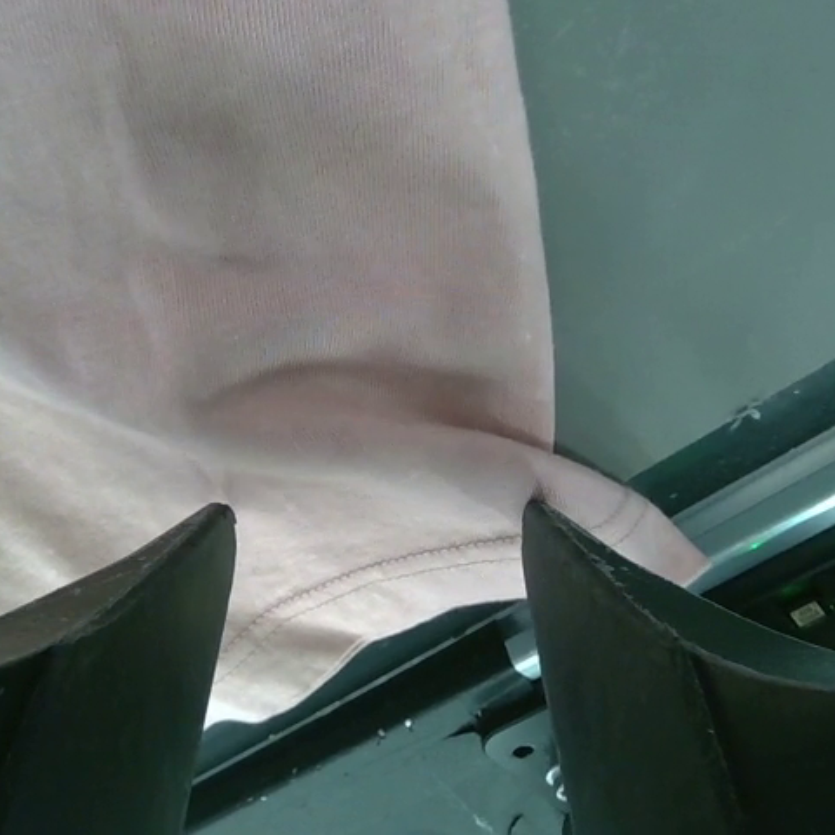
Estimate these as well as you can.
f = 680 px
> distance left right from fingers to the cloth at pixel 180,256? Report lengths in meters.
0.03 meters left
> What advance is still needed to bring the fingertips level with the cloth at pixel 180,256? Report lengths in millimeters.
Around 20 millimeters
